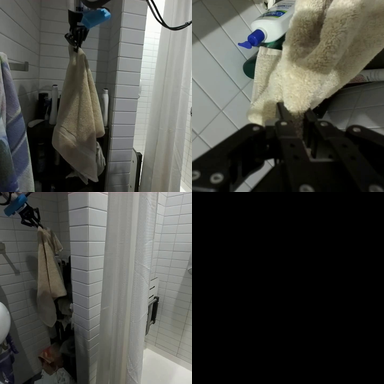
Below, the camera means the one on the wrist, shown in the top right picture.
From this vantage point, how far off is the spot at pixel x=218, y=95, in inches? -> I'd estimate 16.7 inches.
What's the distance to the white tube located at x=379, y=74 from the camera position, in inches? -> Maybe 21.4 inches.
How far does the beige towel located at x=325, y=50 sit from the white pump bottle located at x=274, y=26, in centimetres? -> They're about 34.3 centimetres apart.
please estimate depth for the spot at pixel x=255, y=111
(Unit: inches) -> The spot at pixel x=255, y=111 sits about 6.7 inches away.
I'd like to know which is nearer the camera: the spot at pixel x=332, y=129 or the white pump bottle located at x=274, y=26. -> The spot at pixel x=332, y=129 is closer to the camera.
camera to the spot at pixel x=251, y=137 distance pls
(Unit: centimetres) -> Looks like 10.8 centimetres.
